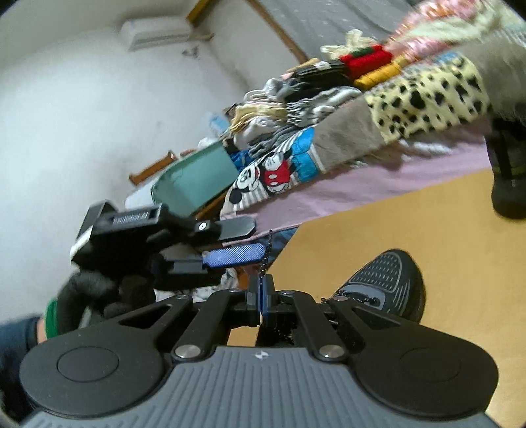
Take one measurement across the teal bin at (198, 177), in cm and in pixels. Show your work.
True span ~ 29.9 cm
Edges: (178, 160), (209, 201)
Span in pixels = sqrt((209 - 178)**2 + (201 - 160)**2) = 51 px
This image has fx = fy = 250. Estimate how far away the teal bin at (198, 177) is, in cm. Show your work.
Depth = focal length * true span / span in pixels = 250 * 29.9 / 51 = 146.6 cm
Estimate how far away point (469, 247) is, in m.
0.232
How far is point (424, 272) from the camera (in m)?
0.264
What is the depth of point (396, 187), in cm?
49.3
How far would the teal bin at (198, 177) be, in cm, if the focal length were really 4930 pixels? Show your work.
Depth = focal length * true span / span in pixels = 4930 * 29.9 / 51 = 2890.3 cm
